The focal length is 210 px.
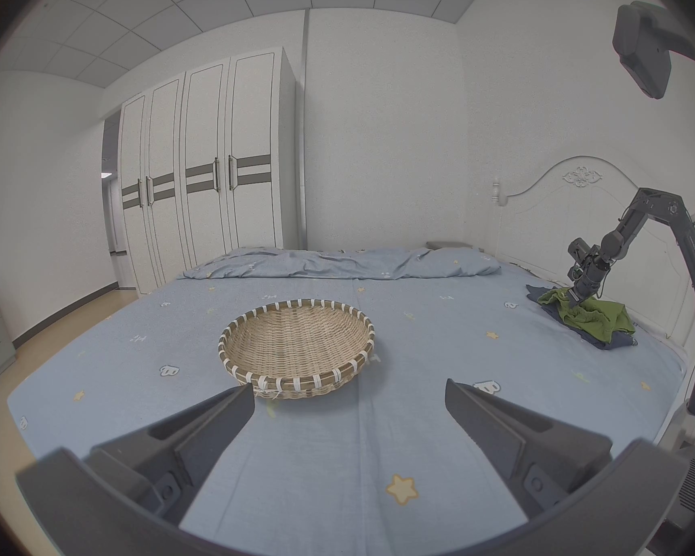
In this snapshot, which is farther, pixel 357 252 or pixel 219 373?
pixel 357 252

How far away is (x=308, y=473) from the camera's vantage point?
0.615 feet

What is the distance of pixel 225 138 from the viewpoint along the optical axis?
115.2cm

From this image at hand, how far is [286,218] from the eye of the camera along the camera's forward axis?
4.832 feet

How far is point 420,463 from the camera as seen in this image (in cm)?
19.6

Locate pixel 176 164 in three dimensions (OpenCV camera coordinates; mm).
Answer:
(-1267, -847, 1176)

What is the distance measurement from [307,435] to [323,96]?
221.8 cm

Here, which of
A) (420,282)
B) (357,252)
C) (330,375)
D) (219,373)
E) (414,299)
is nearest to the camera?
(330,375)

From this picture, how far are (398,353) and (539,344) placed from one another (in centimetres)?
37.2

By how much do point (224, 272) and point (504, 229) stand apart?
1.74 meters

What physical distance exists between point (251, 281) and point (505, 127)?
188.6 cm

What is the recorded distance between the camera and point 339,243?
1924mm

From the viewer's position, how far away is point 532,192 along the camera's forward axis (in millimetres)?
932

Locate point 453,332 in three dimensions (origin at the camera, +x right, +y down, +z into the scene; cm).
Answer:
(26.3, 13.6, 47.6)

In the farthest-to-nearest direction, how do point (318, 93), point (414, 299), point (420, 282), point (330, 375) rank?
point (318, 93)
point (420, 282)
point (414, 299)
point (330, 375)

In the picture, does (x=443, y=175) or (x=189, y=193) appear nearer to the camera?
(x=189, y=193)

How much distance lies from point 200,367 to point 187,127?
5.615ft

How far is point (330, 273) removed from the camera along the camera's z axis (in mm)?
908

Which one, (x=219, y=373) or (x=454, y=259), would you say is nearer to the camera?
(x=219, y=373)

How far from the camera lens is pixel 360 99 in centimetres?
151.9

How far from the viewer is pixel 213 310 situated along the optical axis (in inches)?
23.53

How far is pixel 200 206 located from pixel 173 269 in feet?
1.95

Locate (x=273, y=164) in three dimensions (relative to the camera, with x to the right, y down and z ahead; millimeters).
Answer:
(-483, -740, 1235)
